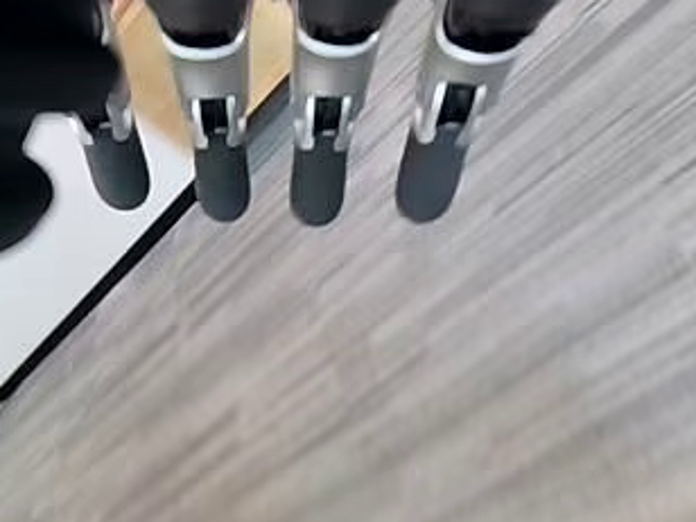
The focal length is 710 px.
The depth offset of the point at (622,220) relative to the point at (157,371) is -44.8 centimetres.
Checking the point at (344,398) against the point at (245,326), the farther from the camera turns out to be the point at (245,326).
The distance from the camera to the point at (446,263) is 91.4 centimetres.
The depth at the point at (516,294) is 82.3 centimetres.
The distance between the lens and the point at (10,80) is 6.0 centimetres.
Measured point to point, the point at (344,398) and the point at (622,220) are 37.3 centimetres apart.
